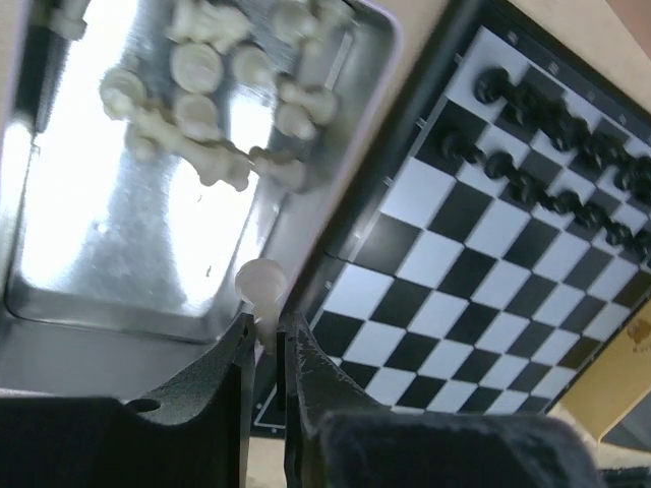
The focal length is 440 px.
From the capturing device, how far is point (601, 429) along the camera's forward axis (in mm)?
368

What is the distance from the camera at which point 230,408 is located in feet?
0.251

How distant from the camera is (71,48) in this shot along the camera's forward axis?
0.531 ft

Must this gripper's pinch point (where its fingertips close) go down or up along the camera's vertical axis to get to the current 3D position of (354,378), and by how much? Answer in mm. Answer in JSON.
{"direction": "down", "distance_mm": 62}

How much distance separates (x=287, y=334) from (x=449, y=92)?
0.485ft

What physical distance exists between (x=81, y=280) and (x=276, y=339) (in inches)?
4.88

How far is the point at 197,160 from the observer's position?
0.182 metres

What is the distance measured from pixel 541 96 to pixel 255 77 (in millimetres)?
142

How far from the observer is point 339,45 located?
0.641 ft

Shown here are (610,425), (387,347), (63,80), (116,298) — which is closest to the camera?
(63,80)

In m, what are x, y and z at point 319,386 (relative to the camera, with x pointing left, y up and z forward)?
(0.001, -0.027, 0.083)

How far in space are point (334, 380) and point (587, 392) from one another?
385 mm

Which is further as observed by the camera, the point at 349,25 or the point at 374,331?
the point at 374,331

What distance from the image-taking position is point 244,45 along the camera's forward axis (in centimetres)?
18.0

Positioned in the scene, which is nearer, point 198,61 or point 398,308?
point 198,61

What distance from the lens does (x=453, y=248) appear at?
0.258 m

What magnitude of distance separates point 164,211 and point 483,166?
165 millimetres

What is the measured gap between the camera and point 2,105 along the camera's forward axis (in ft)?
0.539

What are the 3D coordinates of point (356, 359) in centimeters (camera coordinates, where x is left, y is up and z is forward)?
(-1.9, -7.3, 27.8)

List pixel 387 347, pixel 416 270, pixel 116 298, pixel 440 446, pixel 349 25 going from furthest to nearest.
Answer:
pixel 387 347
pixel 416 270
pixel 116 298
pixel 349 25
pixel 440 446

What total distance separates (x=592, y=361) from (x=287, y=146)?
0.323m

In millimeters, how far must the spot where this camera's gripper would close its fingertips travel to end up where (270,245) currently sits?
90

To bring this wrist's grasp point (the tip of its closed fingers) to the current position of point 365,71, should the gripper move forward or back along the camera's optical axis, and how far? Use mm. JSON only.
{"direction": "forward", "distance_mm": 26}

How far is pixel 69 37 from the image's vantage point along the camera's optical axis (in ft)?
0.496

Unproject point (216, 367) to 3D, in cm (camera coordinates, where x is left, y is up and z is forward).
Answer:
(2.3, -2.6, 9.2)

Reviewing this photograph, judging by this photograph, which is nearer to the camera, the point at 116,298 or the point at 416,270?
the point at 116,298

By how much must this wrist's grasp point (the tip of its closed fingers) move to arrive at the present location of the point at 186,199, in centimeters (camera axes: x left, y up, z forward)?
(4.9, 4.8, 5.9)
